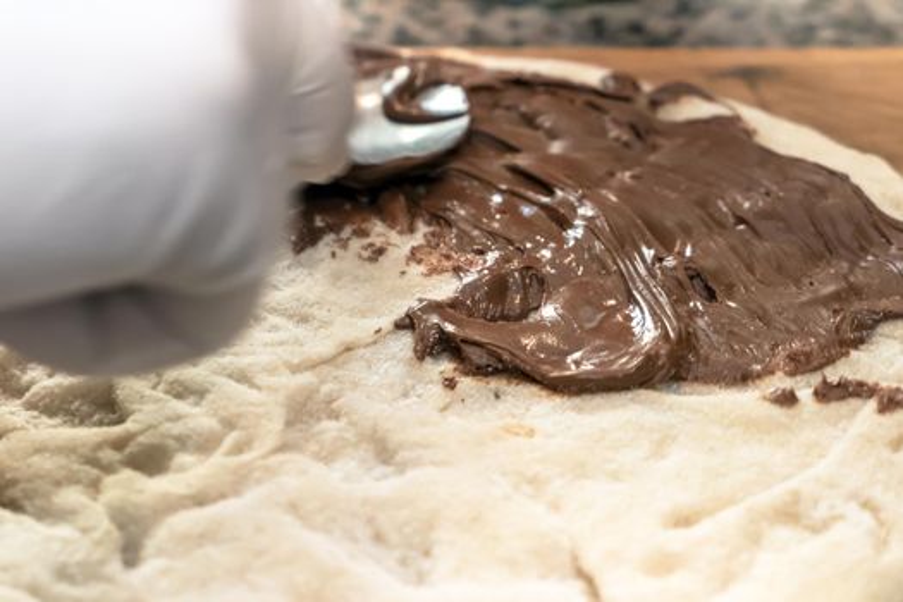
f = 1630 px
Query: What's the metal spoon's width? Measure in cm. Roughly is fine. Answer in JSON.
Result: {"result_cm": 4}
Query: How long is the chocolate crumb at column 843, row 389, as best you can tell? Measure in cm. Roughly is fine. Answer in JSON.
Result: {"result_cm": 2}
Query: Along the viewing direction, how far away is the chocolate crumb at column 843, row 389? Measure in cm. Roughly is fine. Answer in JSON.
Result: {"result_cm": 51}
Query: Report the depth value at the metal spoon. Measure in cm. Roughly is fine. Answer in JSON.
Result: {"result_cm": 61}
